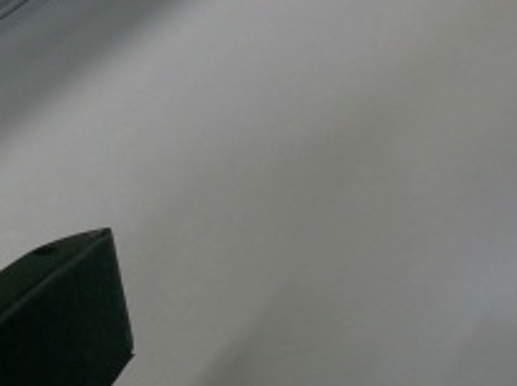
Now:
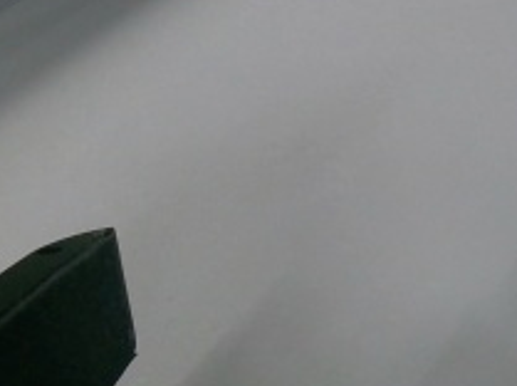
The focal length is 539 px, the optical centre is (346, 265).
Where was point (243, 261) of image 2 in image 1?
[255, 264]
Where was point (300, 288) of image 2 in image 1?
[311, 291]
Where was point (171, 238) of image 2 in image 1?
[184, 242]
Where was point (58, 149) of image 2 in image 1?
[74, 155]
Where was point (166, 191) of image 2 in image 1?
[179, 196]
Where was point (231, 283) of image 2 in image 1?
[242, 286]
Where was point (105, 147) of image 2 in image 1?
[119, 152]
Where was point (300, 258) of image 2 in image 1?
[311, 261]
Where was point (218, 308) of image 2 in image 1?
[230, 311]
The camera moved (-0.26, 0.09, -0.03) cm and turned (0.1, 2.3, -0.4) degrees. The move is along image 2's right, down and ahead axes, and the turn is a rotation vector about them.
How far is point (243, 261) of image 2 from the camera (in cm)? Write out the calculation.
In image 1: (255, 264)
Lens distortion: small
Without the rotation = (255, 264) rotated by (-0.1, -2.3, 0.4) degrees = (233, 264)
Disparity in x = 233 - 243 = -10 px
Pixels from centre = 233 - 346 = -113 px
Depth = (focal length * move right - pixels from centre * move ahead) / disparity = (539 * (-0.26) - (-113) * (-0.03)) / (-10) = (-140.14 - 3.39) / (-10) = -143.53 / (-10) = 14.4 cm
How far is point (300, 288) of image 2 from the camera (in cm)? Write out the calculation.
In image 1: (311, 291)
Lens distortion: small
Without the rotation = (311, 291) rotated by (-0.1, -2.3, 0.4) degrees = (289, 292)
Disparity in x = 289 - 300 = -11 px
Pixels from centre = 289 - 346 = -57 px
Depth = (focal length * move right - pixels from centre * move ahead) / disparity = (539 * (-0.26) - (-57) * (-0.03)) / (-11) = (-140.14 - 1.71) / (-11) = -141.85 / (-11) = 12.9 cm
